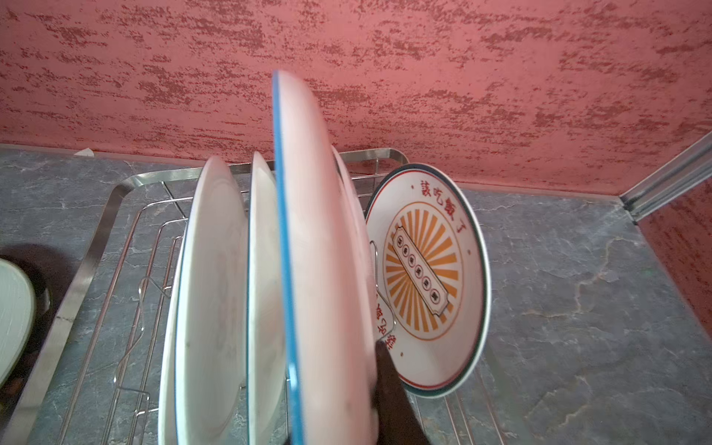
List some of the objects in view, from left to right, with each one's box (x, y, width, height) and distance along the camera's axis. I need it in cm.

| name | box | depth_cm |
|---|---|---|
| metal wire dish rack | [4, 148, 525, 297] | 31.1 |
| white plate | [158, 233, 27, 212] | 11.8 |
| white plate | [175, 156, 73, 289] | 11.7 |
| white plate | [247, 152, 39, 293] | 11.0 |
| white plate | [366, 164, 125, 233] | 20.8 |

